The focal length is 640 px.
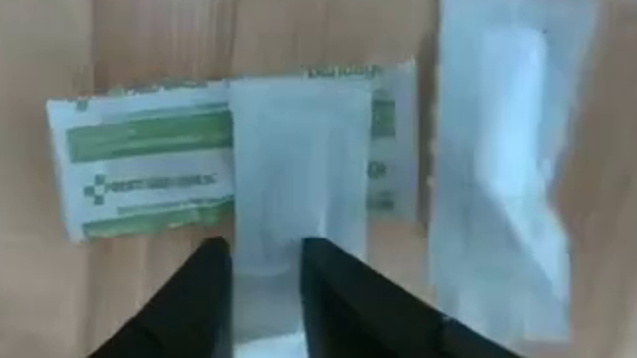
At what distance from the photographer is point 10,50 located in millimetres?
101

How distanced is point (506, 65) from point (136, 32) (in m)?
0.059

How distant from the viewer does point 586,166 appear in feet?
0.372

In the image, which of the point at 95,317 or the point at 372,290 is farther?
the point at 95,317

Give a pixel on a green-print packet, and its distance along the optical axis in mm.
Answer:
(166, 164), 103 mm

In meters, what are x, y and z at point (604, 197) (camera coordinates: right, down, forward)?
(0.047, 0.003, 0.115)

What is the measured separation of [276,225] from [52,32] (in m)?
0.049

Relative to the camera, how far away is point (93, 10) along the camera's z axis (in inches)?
3.93

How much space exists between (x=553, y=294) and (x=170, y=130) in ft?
0.232

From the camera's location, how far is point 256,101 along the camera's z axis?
0.324 ft

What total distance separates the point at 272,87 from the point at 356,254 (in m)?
0.030

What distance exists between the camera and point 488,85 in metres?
0.105

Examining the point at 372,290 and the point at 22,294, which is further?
the point at 22,294

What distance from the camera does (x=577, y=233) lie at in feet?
0.384

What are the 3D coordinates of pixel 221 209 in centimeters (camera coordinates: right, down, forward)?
(-1.7, 0.5, 10.6)

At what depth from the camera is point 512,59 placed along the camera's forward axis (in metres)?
0.104

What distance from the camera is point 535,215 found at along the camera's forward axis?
11.1 centimetres

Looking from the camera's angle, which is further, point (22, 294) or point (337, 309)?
point (22, 294)
